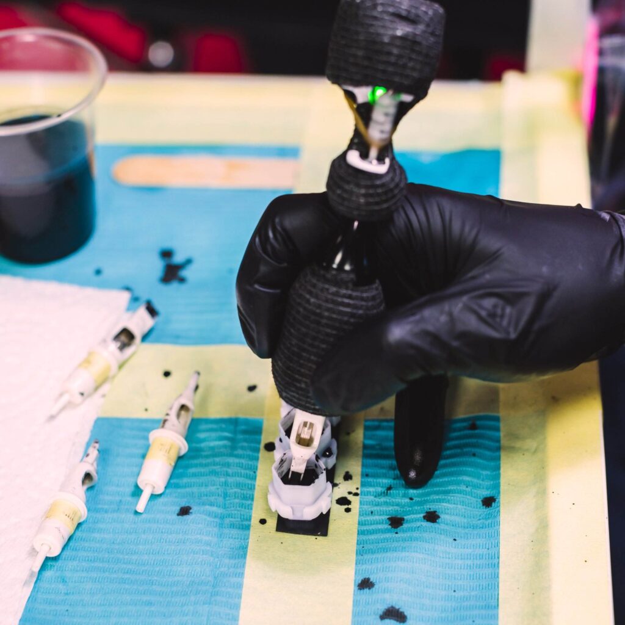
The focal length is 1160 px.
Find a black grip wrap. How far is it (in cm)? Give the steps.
Position in the image: (318, 328)
Edges: (282, 398), (348, 271)
Size in the image = √((348 − 282)² + (398 − 271)²) = 143 px
Real size ≈ 5.4 cm
Depth = focal length × real size ÷ size in the image = 1160 × 5.4 ÷ 143 = 43.8 cm
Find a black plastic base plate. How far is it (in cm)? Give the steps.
Position in the image: (314, 523)
Edges: (299, 534), (337, 426)
Size in the image = √((337 − 299)² + (534 − 426)²) = 114 px
Real size ≈ 4.8 cm
Depth = focal length × real size ÷ size in the image = 1160 × 4.8 ÷ 114 = 48.8 cm
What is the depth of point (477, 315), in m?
0.438
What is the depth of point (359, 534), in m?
0.485
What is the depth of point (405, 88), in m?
0.404
